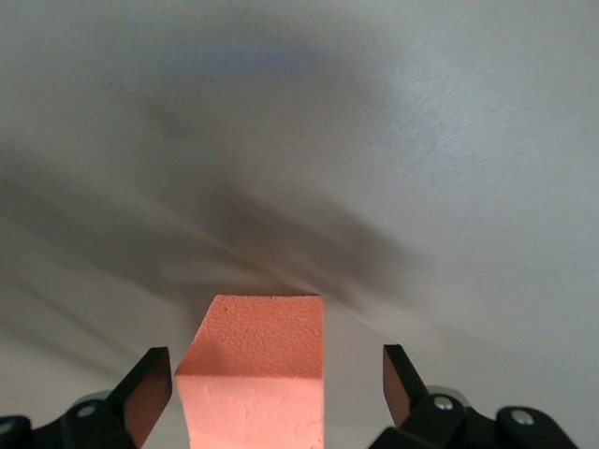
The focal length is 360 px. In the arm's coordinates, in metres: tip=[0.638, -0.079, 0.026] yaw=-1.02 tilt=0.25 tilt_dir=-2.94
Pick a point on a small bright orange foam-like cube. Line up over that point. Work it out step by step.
Small bright orange foam-like cube: at (248, 376)
Where the gripper would land: (278, 357)
Gap right in the picture ≈ -0.006 m
Gap up in the picture ≈ 0.015 m, after correcting for the viewing angle (in raw pixels, the point is below the landing spot)
Picture right, in the arm's axes = (cos(yaw), sin(yaw)) = (cos(-1.02), sin(-1.02)) = (0.523, -0.852)
Picture up, in the arm's axes = (-sin(yaw), cos(yaw)) = (0.852, 0.523)
Move = gap right × picture right + gap up × picture up = -0.006 × (0.523, -0.852) + 0.015 × (0.852, 0.523) = (0.010, 0.013) m
New position = tip + move = (0.638, -0.079) + (0.010, 0.013) = (0.648, -0.066) m
Distance to move = √(0.010² + 0.013²) = 0.016 m
Lined up to begin with (within 0.02 m)? 0.016 < 0.02, so yes
